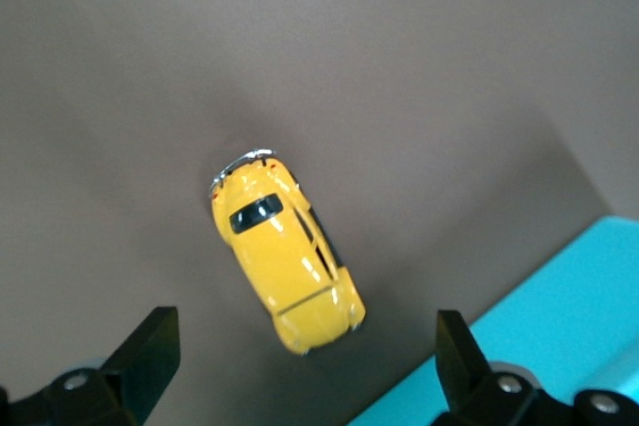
how far ahead of the gripper tips is the yellow beetle car along its axis
[1] 2.0 inches
[2] 6.2 inches
[3] 3.5 inches
[4] 1.1 inches
1
Which way, and how far, should the hand shift sideways to be centered on the yellow beetle car?
[1] left: 1.0 inches
[2] right: 1.0 inches
1
vertical offset, wrist-cam image, gripper line to the yellow beetle car
[1] up: 1.0 inches
[2] down: 1.0 inches
1
